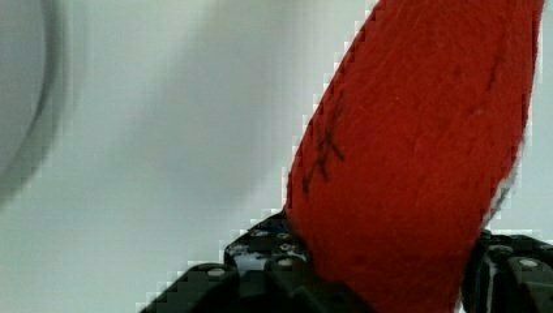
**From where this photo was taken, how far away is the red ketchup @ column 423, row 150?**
117 millimetres

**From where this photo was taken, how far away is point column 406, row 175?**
118 millimetres

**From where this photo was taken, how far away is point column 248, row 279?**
109 millimetres

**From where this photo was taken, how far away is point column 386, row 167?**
119 millimetres

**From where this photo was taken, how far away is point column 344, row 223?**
124 millimetres

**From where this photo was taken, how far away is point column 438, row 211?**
117 millimetres

